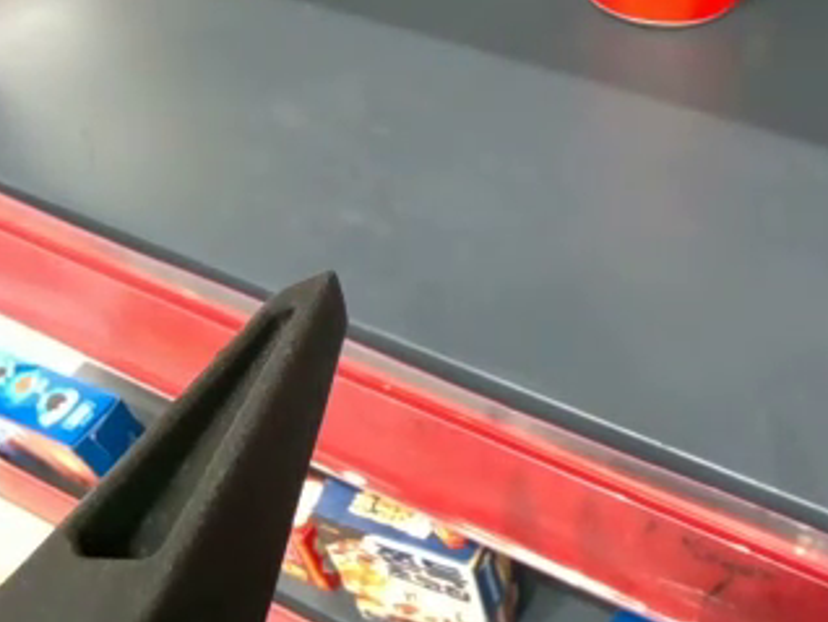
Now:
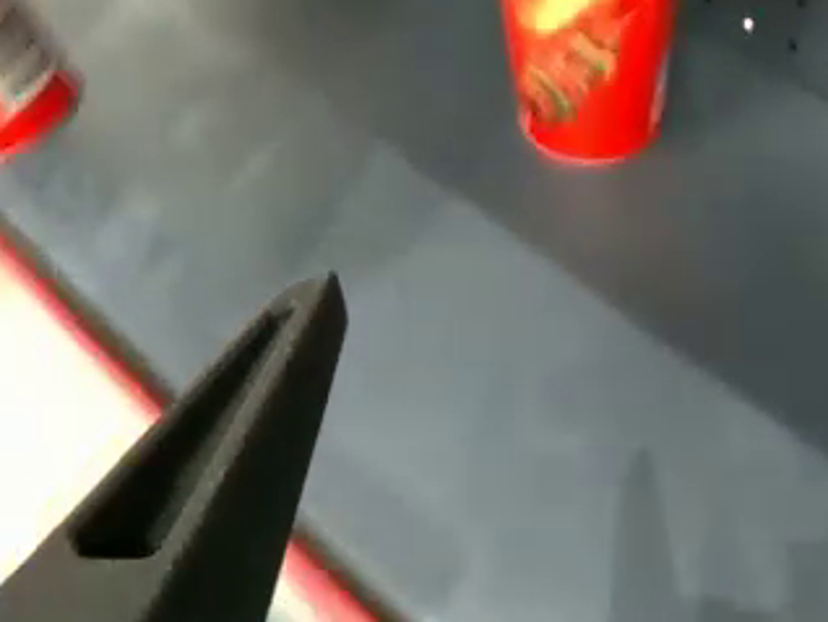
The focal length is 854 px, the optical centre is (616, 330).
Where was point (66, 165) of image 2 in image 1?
out of view
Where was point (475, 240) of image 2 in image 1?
[442, 60]
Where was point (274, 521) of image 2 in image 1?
on the gripper
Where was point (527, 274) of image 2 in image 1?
[513, 78]
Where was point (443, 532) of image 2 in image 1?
[526, 315]
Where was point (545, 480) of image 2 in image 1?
[620, 244]
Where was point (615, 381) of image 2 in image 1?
[654, 146]
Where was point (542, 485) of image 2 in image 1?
[619, 249]
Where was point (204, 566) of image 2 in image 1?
on the gripper
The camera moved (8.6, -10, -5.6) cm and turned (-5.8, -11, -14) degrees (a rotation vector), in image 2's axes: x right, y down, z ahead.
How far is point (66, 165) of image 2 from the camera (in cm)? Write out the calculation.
Same point in image 1: out of view, so can't triangulate
Depth ≈ 38.5 cm
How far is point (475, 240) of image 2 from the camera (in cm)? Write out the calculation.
Same point in image 1: (442, 60)
Lens distortion: small
With the camera's turn undone = (442, 60) rotated by (5.8, 11, 14) degrees = (686, -49)
Parallax in y = -49 − 240 = -289 px
Pixels from centre = -49 − 330 = -379 px
Depth = (focal length × move down − pixels from centre × move ahead) ÷ parallax = (854 × (-10) − (-379) × (-5.6)) ÷ (-289) = (-8540 − 2122.4) ÷ (-289) = -10662.4 ÷ (-289) = 36.9 cm
